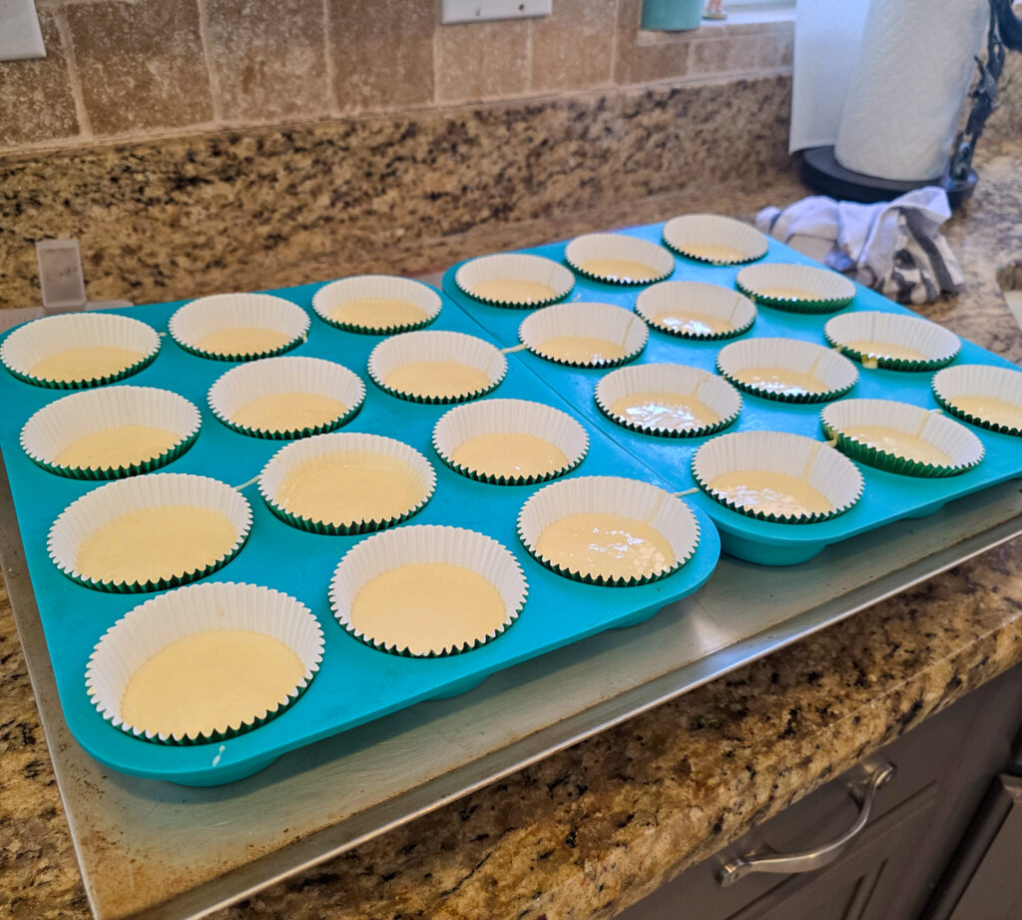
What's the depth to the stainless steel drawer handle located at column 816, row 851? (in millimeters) The stainless steel drawer handle located at column 816, row 851 sits about 624 mm away.
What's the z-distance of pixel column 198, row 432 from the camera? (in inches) It's about 26.2 in away.
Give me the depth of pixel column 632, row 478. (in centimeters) The camera is 65.5 cm from pixel column 632, row 478.
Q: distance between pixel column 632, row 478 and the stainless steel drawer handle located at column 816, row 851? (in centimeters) The distance is about 19.5 cm.
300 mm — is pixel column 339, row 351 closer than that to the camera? No.
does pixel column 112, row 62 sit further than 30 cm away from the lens Yes.
